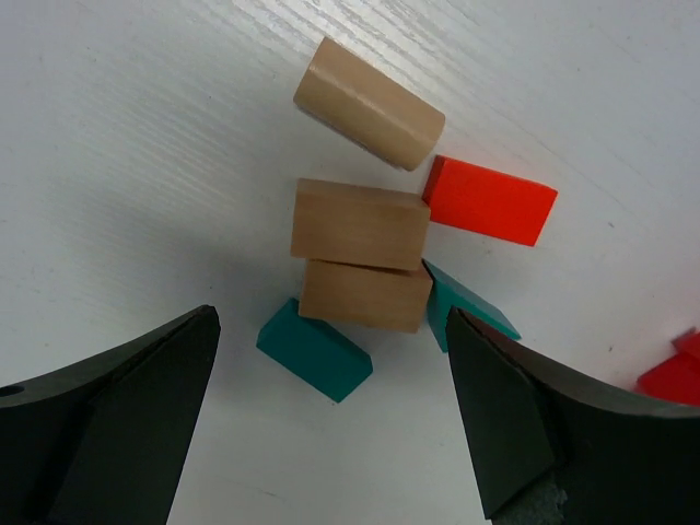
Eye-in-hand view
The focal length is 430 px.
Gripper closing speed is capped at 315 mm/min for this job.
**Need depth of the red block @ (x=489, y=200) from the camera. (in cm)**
17.0

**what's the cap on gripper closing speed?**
The gripper closing speed is capped at 315 mm/min.

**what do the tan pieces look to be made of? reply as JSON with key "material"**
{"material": "wood"}

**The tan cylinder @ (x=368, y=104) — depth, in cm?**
14.3

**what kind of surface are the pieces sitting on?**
a whitish, light tabletop

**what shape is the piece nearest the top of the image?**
a cylinder

